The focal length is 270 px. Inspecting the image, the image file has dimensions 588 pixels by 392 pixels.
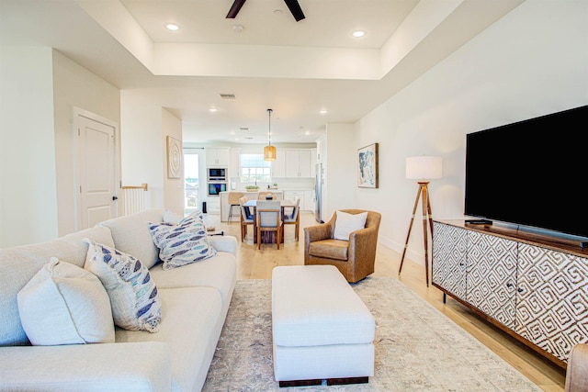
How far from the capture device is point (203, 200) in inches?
391

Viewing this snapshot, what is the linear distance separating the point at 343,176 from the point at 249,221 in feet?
9.01

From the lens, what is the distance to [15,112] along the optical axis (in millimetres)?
2932

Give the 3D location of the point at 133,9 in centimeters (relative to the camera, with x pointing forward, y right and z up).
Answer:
(294, -171, 199)

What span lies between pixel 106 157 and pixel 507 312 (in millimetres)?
4772

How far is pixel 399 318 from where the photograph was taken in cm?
235

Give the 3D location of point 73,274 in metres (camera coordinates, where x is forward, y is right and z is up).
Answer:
(1.10, -0.88, -0.32)

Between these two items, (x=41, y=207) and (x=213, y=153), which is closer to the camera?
(x=41, y=207)

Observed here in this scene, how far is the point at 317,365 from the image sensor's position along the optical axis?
1.56 metres

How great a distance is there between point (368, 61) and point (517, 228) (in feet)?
9.15

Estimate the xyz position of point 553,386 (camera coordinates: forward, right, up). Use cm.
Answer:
(158, 149, -110)

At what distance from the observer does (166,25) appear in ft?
10.7

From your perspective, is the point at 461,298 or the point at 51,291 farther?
the point at 461,298

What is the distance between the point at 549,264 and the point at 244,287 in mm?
2541

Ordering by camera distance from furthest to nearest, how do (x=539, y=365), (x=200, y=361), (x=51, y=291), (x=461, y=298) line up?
(x=461, y=298), (x=539, y=365), (x=200, y=361), (x=51, y=291)

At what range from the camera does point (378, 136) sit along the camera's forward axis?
524 cm

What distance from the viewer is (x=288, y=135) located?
8648mm

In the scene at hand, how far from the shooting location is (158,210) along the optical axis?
2717 mm

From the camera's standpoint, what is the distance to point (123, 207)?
4422 millimetres

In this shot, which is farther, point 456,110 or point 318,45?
point 318,45

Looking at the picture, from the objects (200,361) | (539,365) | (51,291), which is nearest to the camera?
(51,291)

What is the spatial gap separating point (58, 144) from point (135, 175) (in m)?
2.33

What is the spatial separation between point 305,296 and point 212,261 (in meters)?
0.97
